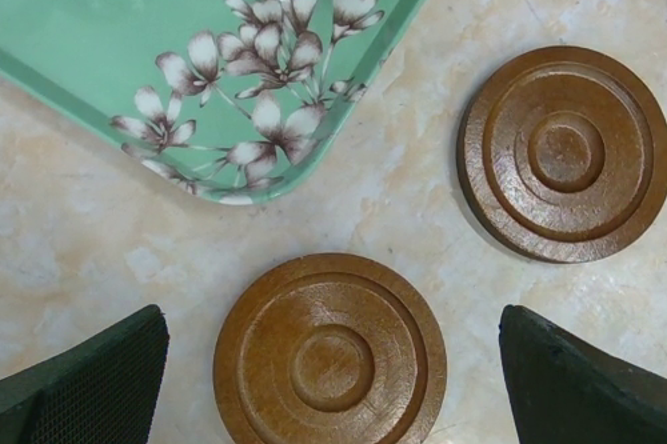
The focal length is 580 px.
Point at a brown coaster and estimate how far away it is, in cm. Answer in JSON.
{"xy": [328, 363], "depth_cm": 27.3}
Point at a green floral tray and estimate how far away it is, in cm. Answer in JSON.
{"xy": [203, 43], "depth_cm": 27.9}
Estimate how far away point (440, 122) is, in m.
0.291
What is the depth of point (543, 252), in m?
0.283
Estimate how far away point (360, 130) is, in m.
0.287
